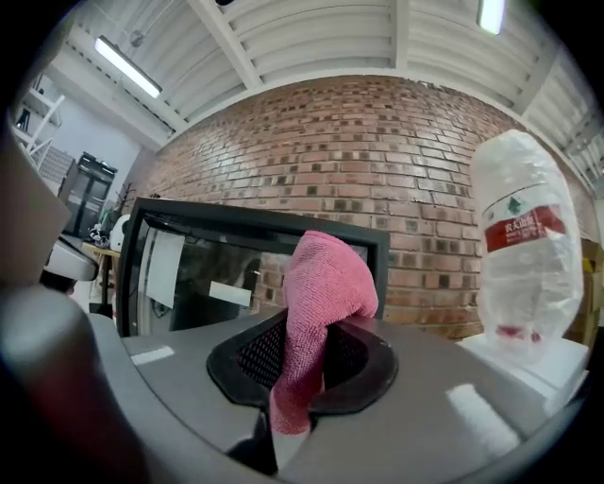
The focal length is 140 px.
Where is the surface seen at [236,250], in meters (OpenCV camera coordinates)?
(-0.086, 0.015, 0.171)

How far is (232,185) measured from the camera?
711mm

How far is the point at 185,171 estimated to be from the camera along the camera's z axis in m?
0.962

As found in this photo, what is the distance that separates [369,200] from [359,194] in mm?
47

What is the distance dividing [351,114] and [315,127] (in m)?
0.216

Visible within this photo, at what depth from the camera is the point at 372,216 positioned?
482mm

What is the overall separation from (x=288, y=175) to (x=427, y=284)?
0.705 m

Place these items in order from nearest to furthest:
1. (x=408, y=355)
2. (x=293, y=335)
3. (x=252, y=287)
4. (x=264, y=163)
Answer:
1. (x=408, y=355)
2. (x=293, y=335)
3. (x=252, y=287)
4. (x=264, y=163)

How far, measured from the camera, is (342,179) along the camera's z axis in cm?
54.4

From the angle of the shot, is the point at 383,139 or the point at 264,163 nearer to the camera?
the point at 383,139

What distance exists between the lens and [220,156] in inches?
32.76

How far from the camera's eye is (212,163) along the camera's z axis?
0.840 meters

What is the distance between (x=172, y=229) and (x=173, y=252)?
0.036m

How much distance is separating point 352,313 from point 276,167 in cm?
71.4

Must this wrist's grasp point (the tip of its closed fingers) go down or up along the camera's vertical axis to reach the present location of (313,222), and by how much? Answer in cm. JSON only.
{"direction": "up", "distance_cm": 7.0}

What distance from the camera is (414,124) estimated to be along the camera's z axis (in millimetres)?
506

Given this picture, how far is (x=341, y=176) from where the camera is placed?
1.798 ft

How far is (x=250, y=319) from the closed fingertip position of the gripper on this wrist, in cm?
3.8

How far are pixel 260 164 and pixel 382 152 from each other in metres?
0.595

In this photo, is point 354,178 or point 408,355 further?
point 354,178

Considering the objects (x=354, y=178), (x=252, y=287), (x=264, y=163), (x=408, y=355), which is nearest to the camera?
(x=408, y=355)

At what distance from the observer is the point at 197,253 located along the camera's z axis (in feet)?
0.561

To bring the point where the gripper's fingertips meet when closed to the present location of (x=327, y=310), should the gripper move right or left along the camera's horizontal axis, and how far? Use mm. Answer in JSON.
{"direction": "right", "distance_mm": 22}

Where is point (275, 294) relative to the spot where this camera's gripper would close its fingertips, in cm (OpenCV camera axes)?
(-2.8, 1.5, 5.9)

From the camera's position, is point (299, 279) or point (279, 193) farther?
point (279, 193)

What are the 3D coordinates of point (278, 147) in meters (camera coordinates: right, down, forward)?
(-0.134, -0.487, 0.682)

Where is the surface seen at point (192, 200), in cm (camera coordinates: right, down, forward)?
(-76.5, -26.0, 81.0)
